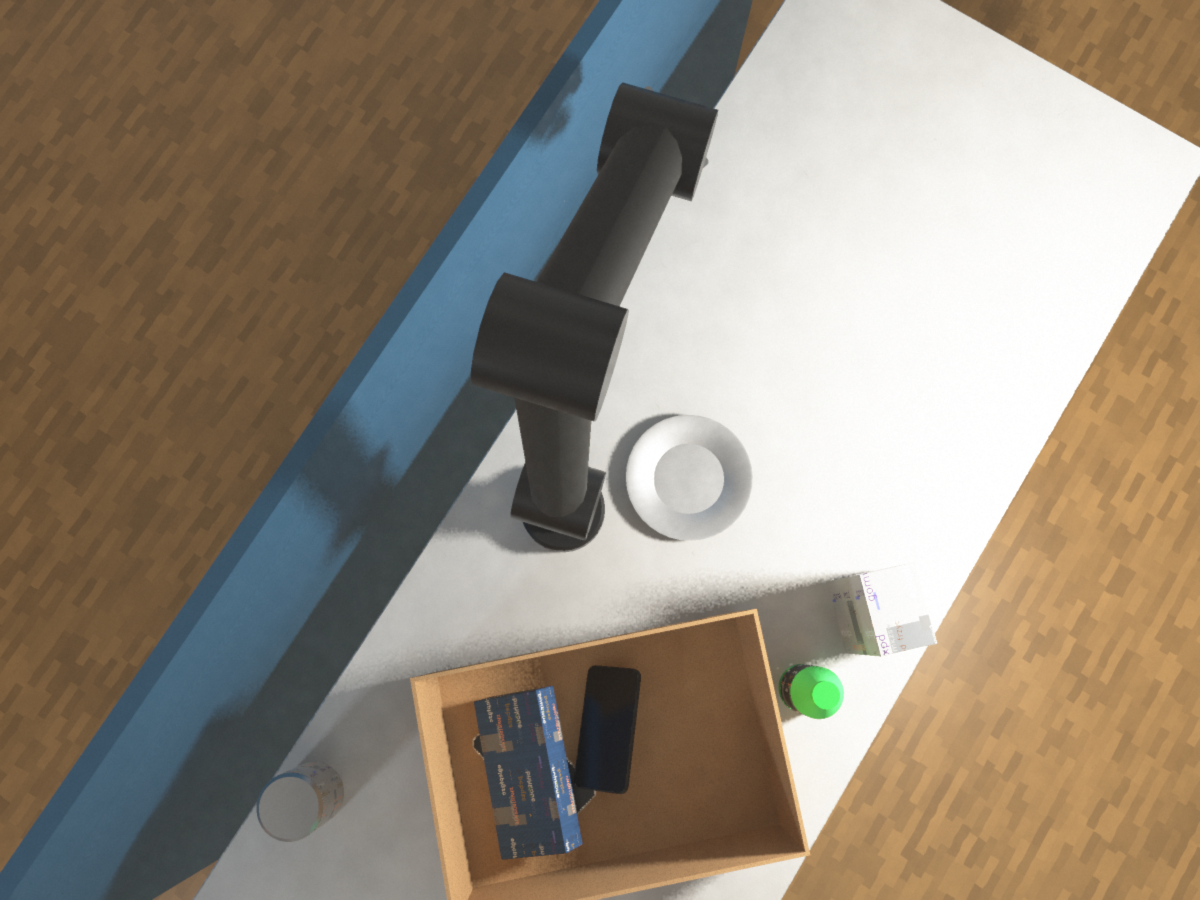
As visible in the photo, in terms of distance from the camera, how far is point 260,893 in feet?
4.32

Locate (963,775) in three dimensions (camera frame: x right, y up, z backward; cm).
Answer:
(64.6, -57.9, -197.8)

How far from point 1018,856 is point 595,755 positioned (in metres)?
1.04

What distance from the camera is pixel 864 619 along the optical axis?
1.23 m

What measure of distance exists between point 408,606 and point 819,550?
51.4 centimetres

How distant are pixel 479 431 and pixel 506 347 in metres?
1.05

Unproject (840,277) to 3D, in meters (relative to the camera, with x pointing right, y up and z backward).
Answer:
(0.311, 0.223, -1.438)

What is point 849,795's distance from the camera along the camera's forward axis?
6.471 ft

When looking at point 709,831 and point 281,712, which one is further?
point 281,712

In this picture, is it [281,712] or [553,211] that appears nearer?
[553,211]

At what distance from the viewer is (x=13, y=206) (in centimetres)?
214.6

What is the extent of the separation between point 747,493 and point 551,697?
0.34 m

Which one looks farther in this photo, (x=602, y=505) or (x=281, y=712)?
(x=281, y=712)

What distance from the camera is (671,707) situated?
1349 mm

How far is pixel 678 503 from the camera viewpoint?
1387mm

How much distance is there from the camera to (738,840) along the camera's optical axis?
4.210 ft

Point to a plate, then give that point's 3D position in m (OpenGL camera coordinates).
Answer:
(689, 477), at (0.112, -0.034, -1.393)

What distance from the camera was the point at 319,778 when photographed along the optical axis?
1.26 m
